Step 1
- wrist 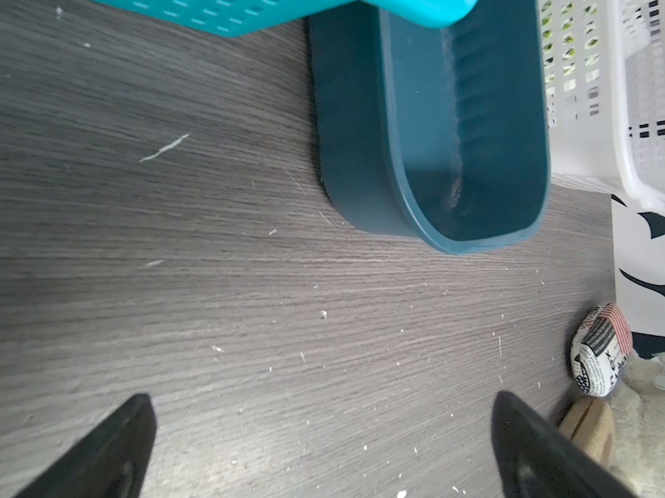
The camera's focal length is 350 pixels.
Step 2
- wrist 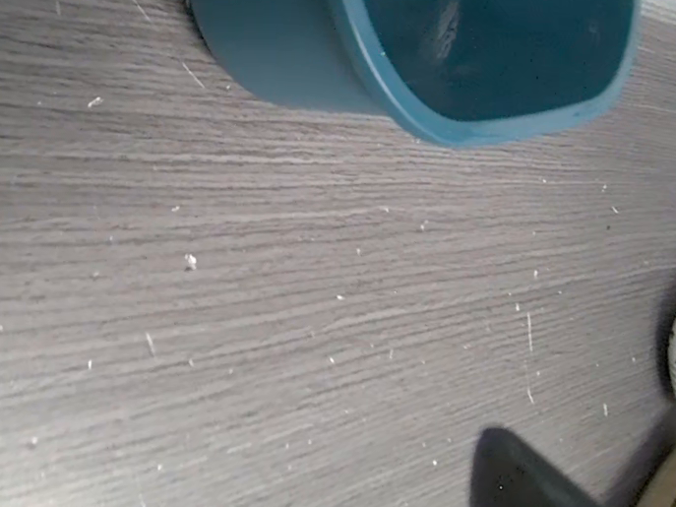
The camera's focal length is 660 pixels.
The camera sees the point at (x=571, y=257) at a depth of 39.0cm.
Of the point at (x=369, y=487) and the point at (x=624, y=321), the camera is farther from the point at (x=624, y=321).
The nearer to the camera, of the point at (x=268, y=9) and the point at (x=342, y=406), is the point at (x=268, y=9).
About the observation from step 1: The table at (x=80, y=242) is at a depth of 12.2cm.
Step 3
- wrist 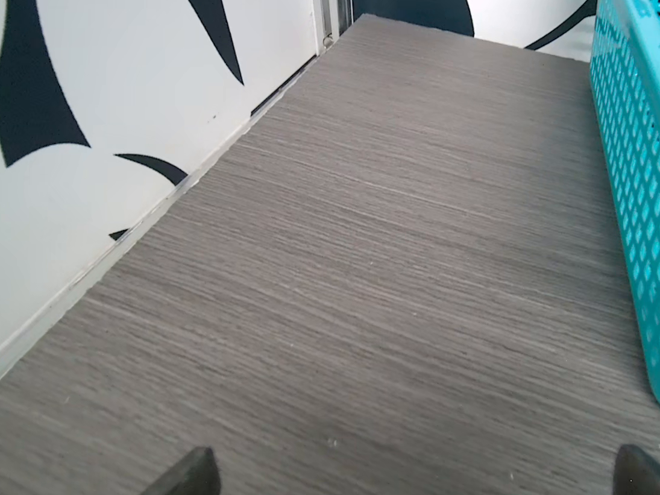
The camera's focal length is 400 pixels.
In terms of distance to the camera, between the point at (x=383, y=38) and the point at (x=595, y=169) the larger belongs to the point at (x=383, y=38).
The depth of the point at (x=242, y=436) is 17.1cm.
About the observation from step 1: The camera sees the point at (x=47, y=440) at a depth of 11.9cm.
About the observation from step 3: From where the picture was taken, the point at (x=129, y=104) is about 29.0cm away.
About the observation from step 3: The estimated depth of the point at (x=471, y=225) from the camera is 22.6cm.
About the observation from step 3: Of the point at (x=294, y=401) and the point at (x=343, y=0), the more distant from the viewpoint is the point at (x=343, y=0).
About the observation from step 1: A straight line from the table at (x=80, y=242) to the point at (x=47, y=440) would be 6.4cm long.
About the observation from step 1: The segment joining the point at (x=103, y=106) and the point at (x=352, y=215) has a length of 12.0cm.
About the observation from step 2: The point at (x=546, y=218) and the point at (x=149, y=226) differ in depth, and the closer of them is the point at (x=149, y=226).
